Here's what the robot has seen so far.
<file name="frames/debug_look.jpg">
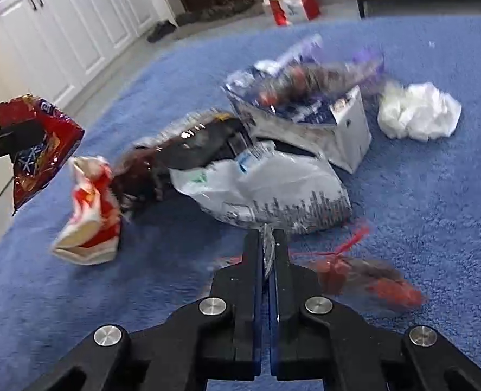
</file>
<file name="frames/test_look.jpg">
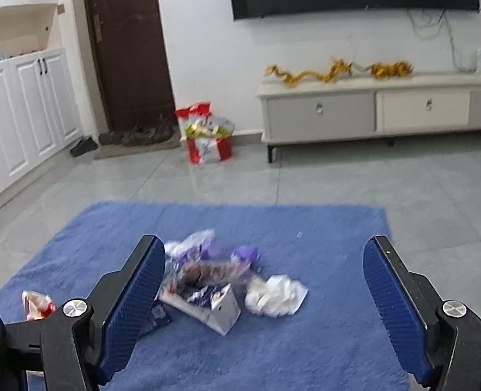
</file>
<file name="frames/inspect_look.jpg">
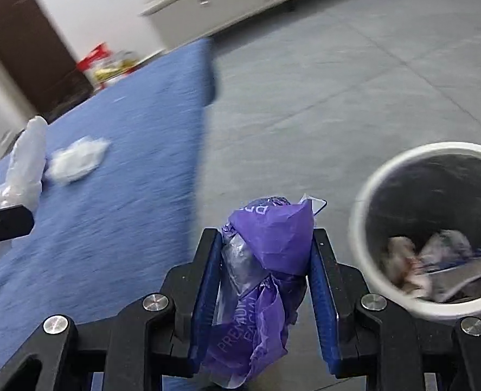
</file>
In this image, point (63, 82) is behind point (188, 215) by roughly 231cm.
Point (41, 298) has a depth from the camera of 23cm.
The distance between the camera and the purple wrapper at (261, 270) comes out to 10cm.
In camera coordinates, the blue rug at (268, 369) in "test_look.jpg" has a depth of 30cm.
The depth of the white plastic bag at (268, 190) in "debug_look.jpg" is 21cm.
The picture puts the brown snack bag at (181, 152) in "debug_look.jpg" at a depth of 23cm.
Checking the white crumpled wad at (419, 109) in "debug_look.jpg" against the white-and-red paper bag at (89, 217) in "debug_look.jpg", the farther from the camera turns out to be the white-and-red paper bag.
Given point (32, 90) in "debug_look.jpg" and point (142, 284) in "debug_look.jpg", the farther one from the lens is point (32, 90) in "debug_look.jpg".
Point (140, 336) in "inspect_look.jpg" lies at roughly 7cm from the camera.
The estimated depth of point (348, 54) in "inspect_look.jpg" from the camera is 114cm.
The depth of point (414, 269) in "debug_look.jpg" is 17cm.
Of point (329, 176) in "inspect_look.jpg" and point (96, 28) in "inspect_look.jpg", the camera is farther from point (96, 28) in "inspect_look.jpg".
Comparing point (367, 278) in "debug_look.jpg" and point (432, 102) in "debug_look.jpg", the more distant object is point (432, 102) in "debug_look.jpg".
